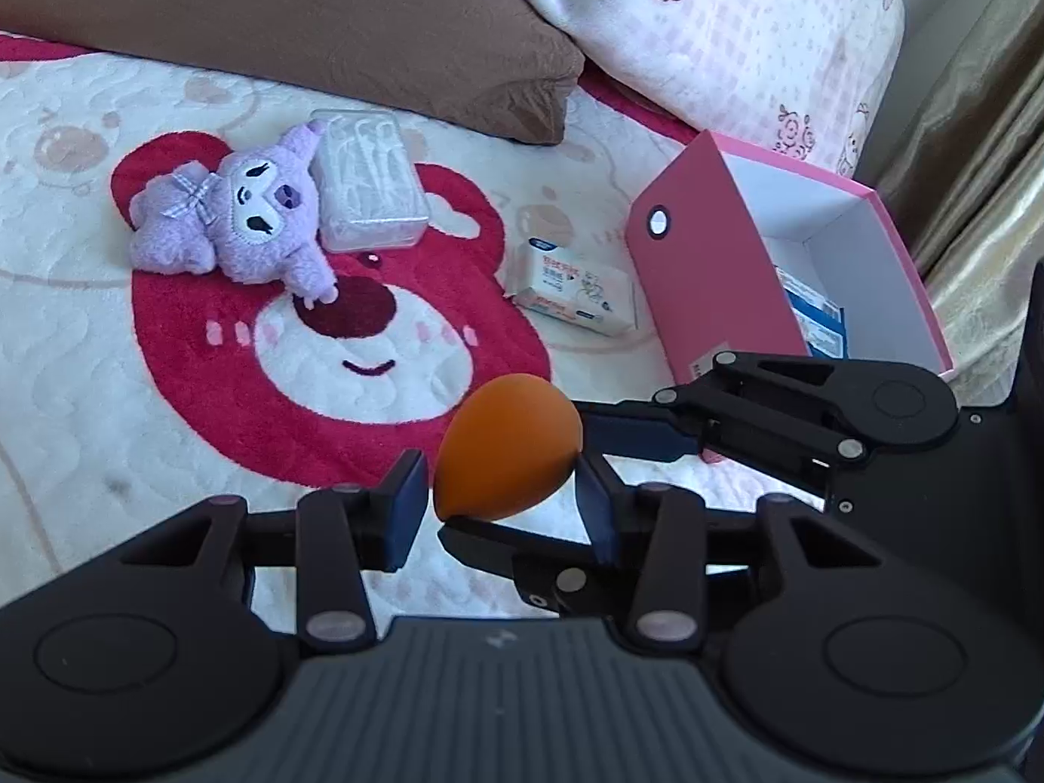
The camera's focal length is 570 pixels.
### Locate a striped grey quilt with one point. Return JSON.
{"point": null}

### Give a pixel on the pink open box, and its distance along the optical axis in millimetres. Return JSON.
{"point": [704, 259], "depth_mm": 349}

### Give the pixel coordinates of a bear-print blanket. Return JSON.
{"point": [41, 320]}

